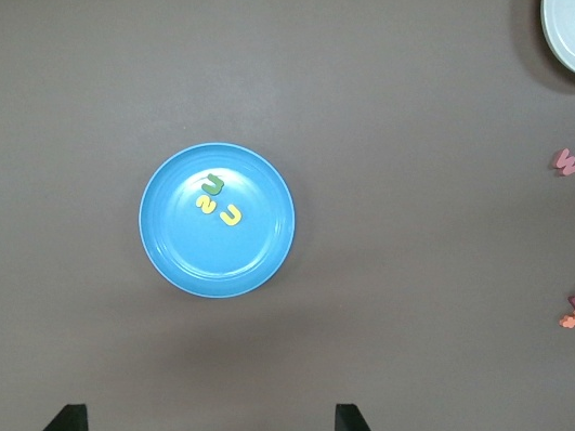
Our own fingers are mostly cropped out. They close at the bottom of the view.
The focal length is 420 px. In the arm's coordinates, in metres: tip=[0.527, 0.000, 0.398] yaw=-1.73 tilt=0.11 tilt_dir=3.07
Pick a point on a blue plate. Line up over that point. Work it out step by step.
Blue plate: pixel (214, 261)
Where the gripper would land: (228, 242)
Error right in the picture ≈ -0.018 m
Error up in the picture ≈ -0.024 m
Picture right, in the arm's axes = (cos(yaw), sin(yaw)) = (cos(-1.73), sin(-1.73)) = (-0.159, -0.987)
Picture up, in the arm's axes = (-sin(yaw), cos(yaw)) = (0.987, -0.159)
Move = error right × picture right + error up × picture up = -0.018 × (-0.159, -0.987) + (-0.024) × (0.987, -0.159) = (-0.021, 0.022) m
Goal = tip + move = (0.527, 0.000) + (-0.021, 0.022) = (0.506, 0.022) m
Distance to move = √((-0.021)² + 0.022²) = 0.030 m
Already lined up (within 0.02 m)? 0.030 ≥ 0.02, so no
